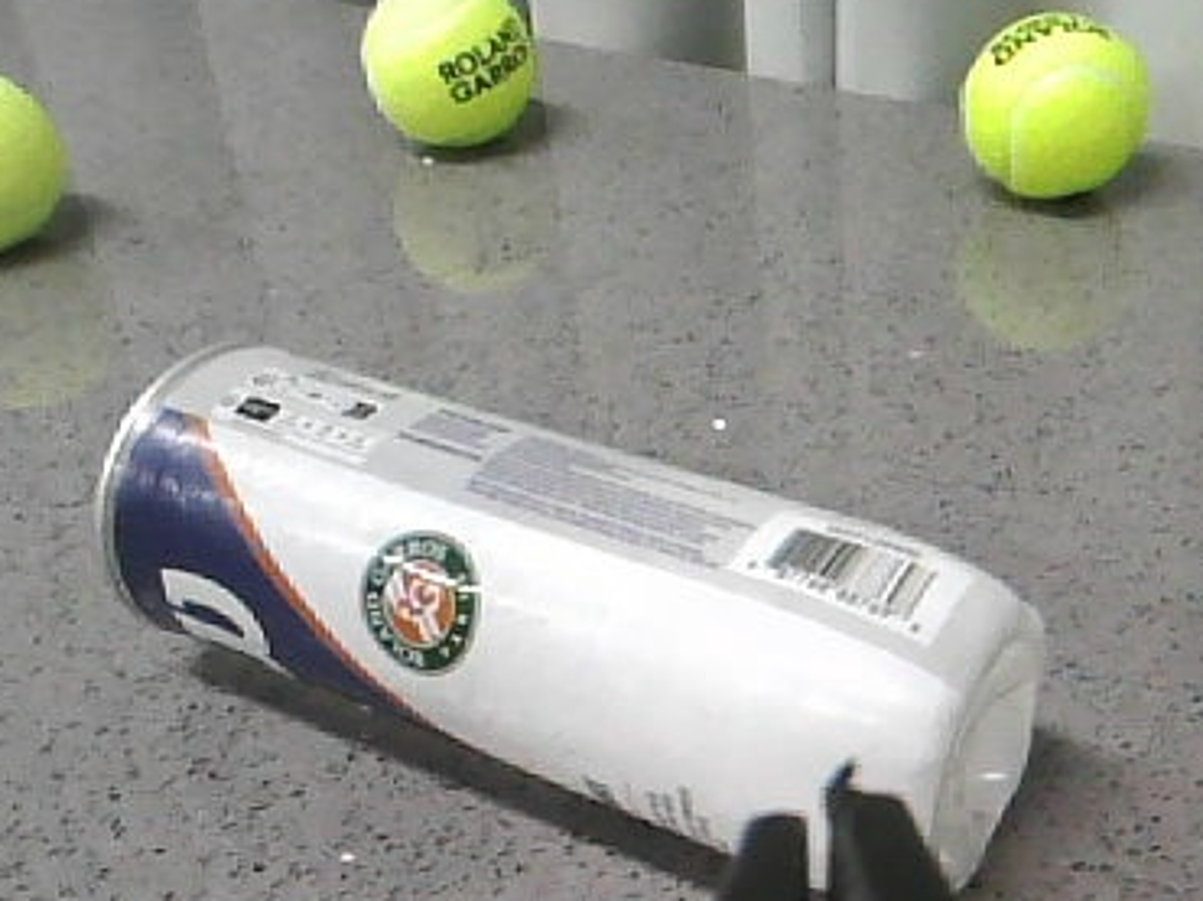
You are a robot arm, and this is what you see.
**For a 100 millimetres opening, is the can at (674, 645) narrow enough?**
yep

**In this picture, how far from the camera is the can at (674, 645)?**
about 309 millimetres

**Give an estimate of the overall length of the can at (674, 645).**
about 214 millimetres

